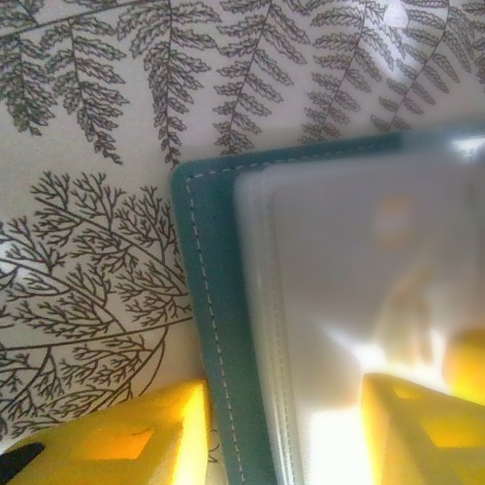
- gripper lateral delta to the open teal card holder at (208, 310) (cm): left 1.7
